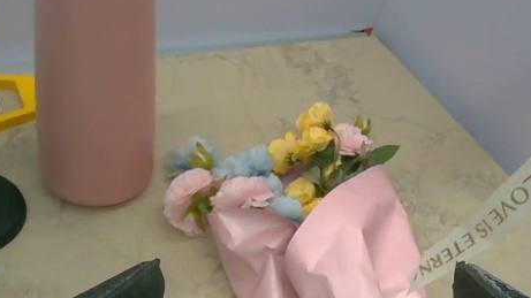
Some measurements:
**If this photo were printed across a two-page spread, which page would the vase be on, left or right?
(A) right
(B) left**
(B)

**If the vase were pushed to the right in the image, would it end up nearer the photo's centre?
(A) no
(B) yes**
(B)

